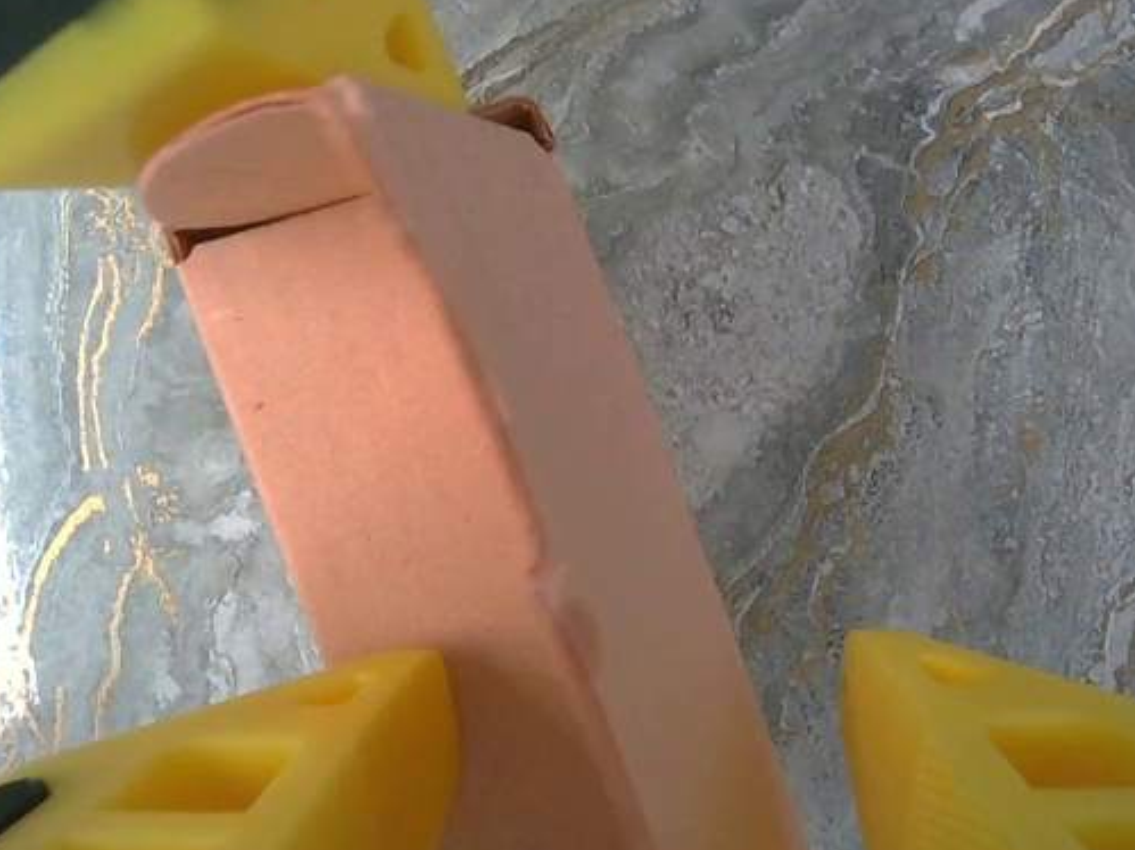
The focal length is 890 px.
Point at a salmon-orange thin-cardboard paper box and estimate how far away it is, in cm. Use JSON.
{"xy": [415, 339], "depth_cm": 8.6}
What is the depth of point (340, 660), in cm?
9.4
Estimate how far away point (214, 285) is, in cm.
8.8
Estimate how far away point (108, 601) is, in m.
0.182
